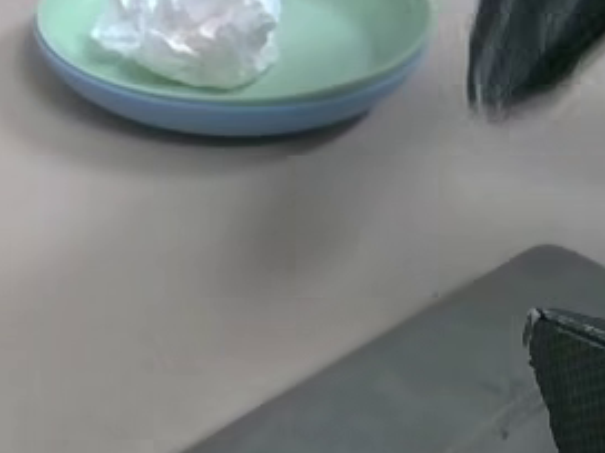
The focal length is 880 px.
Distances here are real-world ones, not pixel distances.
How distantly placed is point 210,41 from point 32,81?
90 mm

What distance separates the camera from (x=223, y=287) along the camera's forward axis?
0.303m

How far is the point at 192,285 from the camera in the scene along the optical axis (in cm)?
30.3

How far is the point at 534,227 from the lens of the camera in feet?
1.134

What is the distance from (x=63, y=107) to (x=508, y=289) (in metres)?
0.217

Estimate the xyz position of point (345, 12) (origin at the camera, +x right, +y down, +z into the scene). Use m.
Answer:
(0.021, -0.110, 0.465)

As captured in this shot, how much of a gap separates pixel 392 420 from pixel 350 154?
167 millimetres

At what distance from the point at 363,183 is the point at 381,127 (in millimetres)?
43

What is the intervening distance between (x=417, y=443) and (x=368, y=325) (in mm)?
69

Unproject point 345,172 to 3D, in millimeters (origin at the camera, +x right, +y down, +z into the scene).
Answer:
(16, -22, 365)

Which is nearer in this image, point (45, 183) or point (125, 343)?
point (125, 343)

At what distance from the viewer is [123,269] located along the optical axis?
30.6 cm

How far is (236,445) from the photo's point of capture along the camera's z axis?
0.706 ft

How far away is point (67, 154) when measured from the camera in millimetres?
364

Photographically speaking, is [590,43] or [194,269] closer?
[590,43]

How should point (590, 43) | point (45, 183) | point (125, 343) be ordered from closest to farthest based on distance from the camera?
1. point (590, 43)
2. point (125, 343)
3. point (45, 183)

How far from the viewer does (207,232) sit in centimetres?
32.7

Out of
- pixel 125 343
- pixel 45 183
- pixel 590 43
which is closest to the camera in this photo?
pixel 590 43

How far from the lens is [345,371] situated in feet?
0.794

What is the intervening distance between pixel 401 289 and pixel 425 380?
0.068 metres

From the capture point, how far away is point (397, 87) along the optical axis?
40.1cm

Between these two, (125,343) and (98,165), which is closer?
(125,343)

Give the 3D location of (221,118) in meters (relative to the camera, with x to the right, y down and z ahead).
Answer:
(-0.034, -0.044, 0.362)
